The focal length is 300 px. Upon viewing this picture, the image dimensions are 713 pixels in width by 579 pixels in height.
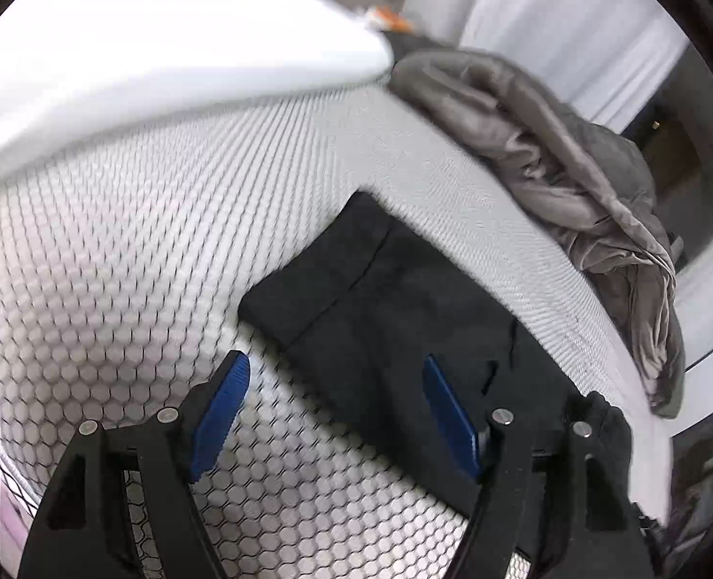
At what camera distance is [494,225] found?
49.3cm

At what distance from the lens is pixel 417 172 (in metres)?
0.439

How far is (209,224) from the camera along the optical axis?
0.680 ft

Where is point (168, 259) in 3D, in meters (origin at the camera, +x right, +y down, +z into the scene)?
(-0.130, -0.021, 0.175)

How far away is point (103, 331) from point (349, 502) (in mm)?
187

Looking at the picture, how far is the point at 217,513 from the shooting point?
0.382 feet

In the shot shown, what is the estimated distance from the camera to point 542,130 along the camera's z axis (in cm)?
44.3

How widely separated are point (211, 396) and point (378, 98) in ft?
2.087

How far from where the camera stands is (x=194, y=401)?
77mm

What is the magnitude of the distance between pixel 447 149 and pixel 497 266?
298 mm

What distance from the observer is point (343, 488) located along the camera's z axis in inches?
6.30

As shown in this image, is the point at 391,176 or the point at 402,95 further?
the point at 402,95

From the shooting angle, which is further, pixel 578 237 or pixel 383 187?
pixel 578 237

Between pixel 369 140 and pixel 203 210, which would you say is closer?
pixel 203 210

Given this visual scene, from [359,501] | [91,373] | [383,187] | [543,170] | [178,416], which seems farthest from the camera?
[543,170]

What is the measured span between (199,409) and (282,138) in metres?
0.323

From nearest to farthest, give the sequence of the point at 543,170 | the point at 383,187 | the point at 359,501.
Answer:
the point at 359,501 < the point at 383,187 < the point at 543,170

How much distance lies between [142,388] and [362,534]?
165 millimetres

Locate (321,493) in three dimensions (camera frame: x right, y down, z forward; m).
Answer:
(-0.019, 0.127, 0.152)

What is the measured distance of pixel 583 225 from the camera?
54.7 centimetres

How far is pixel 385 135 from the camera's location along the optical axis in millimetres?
453

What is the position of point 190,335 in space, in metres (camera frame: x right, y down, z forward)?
(-0.103, 0.029, 0.163)
